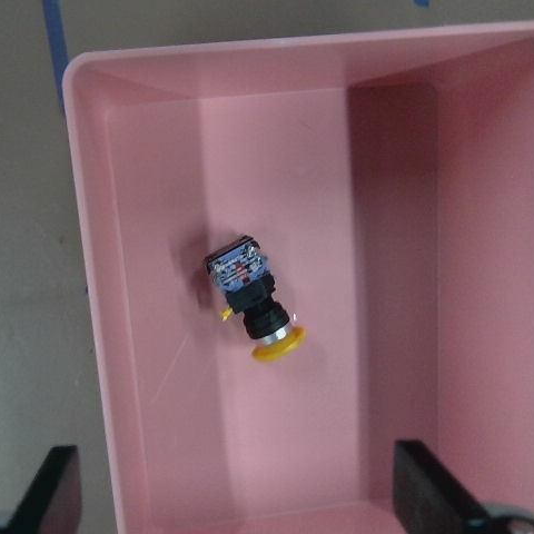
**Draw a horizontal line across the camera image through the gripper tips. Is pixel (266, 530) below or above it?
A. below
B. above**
A

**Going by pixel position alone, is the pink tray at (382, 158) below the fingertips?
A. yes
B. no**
B

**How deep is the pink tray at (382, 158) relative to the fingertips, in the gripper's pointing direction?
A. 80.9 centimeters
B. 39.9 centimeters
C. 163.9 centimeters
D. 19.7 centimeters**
D

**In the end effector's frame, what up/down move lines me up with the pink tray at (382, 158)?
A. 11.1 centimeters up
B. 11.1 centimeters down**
A

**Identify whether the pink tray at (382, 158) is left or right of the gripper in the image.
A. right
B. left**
A

